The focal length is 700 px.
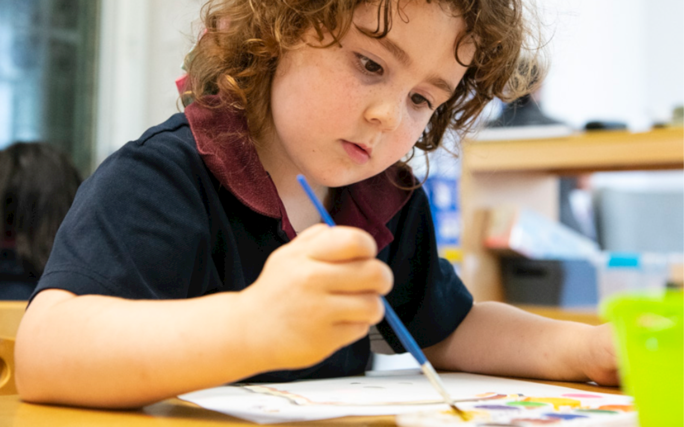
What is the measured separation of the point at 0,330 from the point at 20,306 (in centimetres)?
3

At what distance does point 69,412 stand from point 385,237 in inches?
15.7

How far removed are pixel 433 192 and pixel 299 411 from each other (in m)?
1.41

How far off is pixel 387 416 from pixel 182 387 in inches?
5.2

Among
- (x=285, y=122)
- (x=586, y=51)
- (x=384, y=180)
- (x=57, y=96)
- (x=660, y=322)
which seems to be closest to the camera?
(x=660, y=322)

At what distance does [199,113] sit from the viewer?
0.67m

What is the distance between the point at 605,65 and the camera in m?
3.16

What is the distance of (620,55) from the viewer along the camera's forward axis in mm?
3178

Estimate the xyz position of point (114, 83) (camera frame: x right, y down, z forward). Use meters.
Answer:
(-0.81, -0.46, 2.51)

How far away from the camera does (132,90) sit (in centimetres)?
250

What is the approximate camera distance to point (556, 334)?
711 millimetres

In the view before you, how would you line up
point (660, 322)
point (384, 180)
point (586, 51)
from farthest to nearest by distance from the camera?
point (586, 51) > point (384, 180) > point (660, 322)

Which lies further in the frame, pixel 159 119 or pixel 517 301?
pixel 159 119

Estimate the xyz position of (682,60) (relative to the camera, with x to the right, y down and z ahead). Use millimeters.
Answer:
(1514, -681, 3127)

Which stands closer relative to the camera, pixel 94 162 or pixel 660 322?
pixel 660 322

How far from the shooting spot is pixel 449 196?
186 cm

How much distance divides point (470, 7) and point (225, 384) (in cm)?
41

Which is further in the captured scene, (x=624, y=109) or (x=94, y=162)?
(x=624, y=109)

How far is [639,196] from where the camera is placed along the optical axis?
272 centimetres

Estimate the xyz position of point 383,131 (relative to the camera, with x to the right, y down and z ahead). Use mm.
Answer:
(37, -74, 640)

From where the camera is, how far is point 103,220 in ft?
1.66

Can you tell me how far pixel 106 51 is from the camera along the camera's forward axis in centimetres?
254

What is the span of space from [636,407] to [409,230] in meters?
0.48
